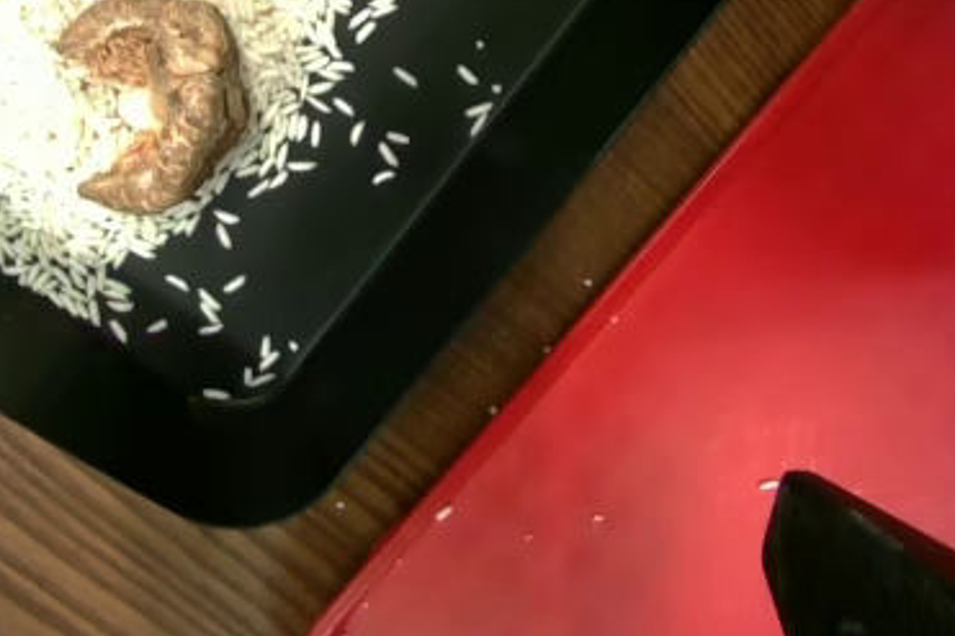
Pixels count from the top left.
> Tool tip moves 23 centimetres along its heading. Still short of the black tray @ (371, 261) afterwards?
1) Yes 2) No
2
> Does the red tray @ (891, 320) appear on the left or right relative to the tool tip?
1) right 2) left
1
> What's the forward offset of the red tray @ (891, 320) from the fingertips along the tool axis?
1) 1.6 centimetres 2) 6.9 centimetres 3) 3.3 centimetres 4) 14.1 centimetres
4
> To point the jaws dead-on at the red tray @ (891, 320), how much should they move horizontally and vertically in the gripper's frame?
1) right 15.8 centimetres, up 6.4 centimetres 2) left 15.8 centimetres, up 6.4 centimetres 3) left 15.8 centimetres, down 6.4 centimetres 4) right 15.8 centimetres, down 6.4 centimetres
4
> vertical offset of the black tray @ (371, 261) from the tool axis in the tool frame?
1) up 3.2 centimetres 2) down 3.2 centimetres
2
